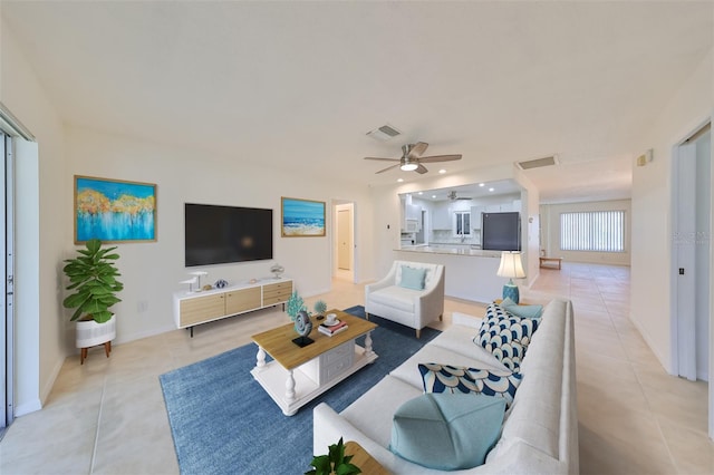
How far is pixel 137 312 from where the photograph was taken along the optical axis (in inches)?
119

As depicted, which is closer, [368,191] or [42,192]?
[42,192]

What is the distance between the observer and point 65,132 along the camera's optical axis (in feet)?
8.52

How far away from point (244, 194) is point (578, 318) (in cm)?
539

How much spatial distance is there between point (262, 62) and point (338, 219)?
5792mm

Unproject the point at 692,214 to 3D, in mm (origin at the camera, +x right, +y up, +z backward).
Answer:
(2858, 195, -2102)

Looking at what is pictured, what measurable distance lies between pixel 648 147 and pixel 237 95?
4431mm

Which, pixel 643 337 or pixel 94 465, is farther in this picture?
pixel 643 337

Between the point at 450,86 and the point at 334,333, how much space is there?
2.27 m

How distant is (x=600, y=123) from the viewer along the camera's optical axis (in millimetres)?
2645

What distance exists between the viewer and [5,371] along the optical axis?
170cm

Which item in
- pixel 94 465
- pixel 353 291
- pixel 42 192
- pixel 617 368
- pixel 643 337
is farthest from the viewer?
pixel 353 291

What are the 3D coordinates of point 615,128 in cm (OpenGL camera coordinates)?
(292, 123, -278)

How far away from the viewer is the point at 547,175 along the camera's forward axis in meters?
4.99

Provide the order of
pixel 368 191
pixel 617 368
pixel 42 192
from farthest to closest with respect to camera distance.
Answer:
pixel 368 191 → pixel 617 368 → pixel 42 192

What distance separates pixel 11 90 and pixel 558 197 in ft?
35.8

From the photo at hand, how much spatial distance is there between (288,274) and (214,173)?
205cm

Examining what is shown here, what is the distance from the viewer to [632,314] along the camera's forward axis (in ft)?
11.3

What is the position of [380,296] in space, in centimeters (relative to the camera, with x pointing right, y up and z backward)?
(33, -80, -336)

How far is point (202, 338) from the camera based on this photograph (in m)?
3.00

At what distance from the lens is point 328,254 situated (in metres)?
5.23

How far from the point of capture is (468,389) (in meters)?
1.01
